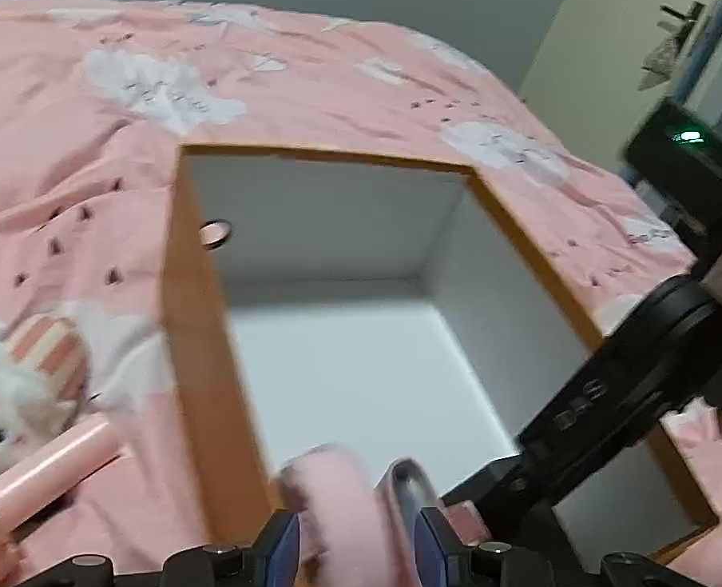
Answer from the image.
> Between the spot at (251, 269) and the spot at (304, 540), what's closest to the camera?
The spot at (304, 540)
> What depth does the camera see the spot at (720, 236) at? (Unit: mm)
174 millimetres
> What's the depth of the spot at (101, 281) in this frame? (Unit: mm)
386 millimetres
> Which is farther away in this picture, the spot at (451, 168) or the spot at (489, 114)?
The spot at (489, 114)
> Looking at this photo, what's the depth of the spot at (339, 351)? (Unit: mm)
414 millimetres
